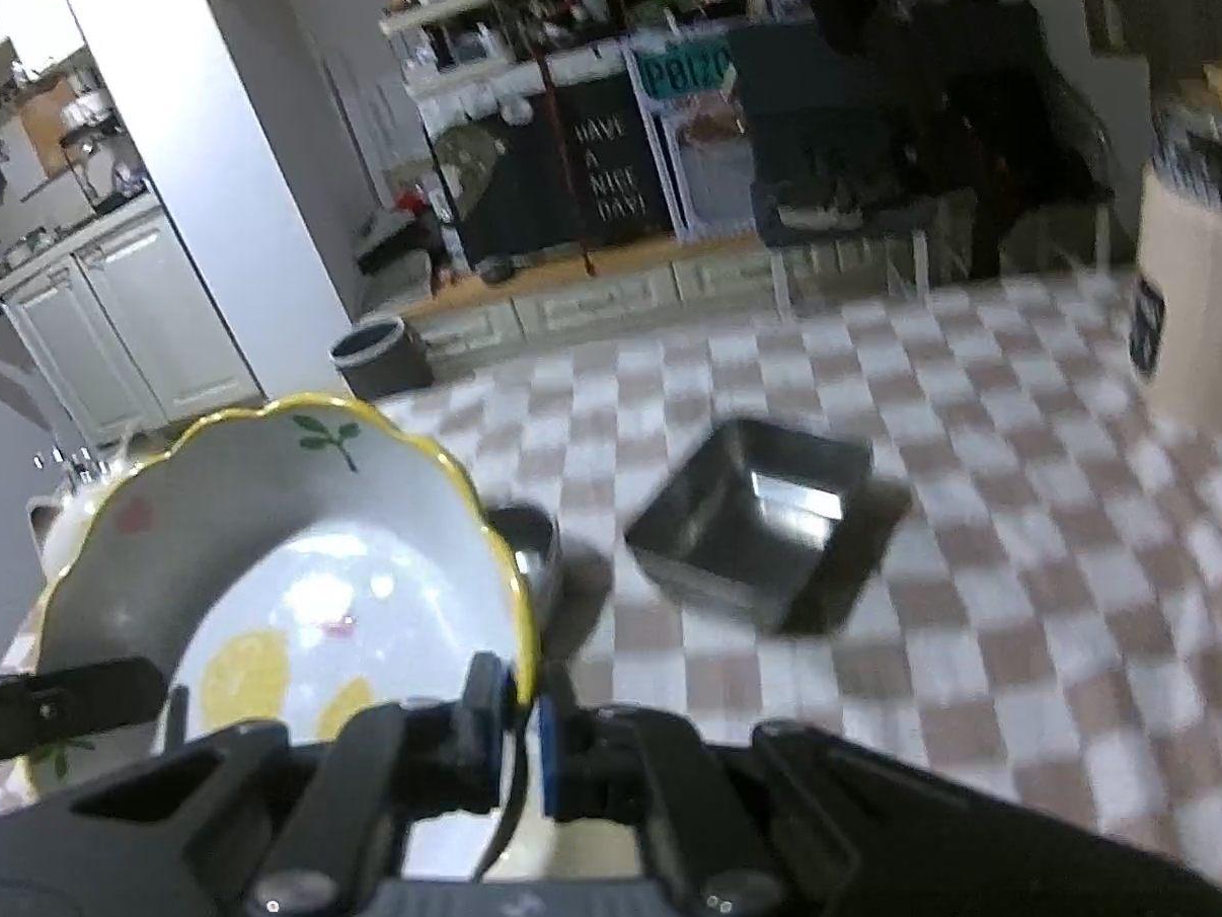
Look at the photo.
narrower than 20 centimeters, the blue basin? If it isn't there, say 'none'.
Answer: none
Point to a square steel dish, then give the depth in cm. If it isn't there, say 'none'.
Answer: (765, 524), 44.6 centimeters
